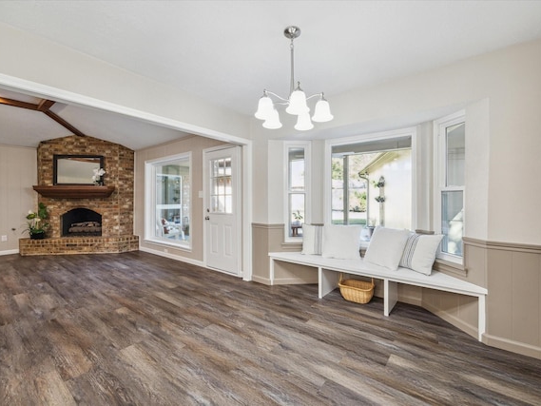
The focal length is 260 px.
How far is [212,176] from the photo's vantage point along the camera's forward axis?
447cm

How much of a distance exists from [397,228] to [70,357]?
3377 millimetres

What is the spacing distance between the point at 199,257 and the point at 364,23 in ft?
13.8

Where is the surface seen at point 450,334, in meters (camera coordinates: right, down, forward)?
(1.60, 1.17, 2.27)

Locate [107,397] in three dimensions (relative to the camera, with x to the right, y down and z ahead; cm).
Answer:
(-97, 117, 159)

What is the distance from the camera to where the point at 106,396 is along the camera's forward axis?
161cm

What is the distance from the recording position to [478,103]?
7.13ft

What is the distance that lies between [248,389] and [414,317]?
6.12ft

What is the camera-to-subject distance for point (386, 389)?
5.34 feet

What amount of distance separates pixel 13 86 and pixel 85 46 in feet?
1.92

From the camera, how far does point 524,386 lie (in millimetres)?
1624

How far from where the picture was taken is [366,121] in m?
2.82

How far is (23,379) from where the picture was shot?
1763 mm

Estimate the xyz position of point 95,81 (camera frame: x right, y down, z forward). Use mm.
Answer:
(-1495, -1043, 2277)

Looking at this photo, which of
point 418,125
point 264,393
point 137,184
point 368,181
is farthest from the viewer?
point 137,184

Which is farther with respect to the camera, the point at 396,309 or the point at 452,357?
the point at 396,309

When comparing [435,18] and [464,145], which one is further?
[464,145]

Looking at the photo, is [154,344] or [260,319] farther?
[260,319]

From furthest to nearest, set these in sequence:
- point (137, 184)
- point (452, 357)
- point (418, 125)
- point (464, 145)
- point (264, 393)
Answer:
point (137, 184) > point (418, 125) > point (464, 145) > point (452, 357) > point (264, 393)

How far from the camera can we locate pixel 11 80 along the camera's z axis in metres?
1.86

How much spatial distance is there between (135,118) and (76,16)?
0.90 m

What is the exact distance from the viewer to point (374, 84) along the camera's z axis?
2706mm

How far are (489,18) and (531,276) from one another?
6.22 feet
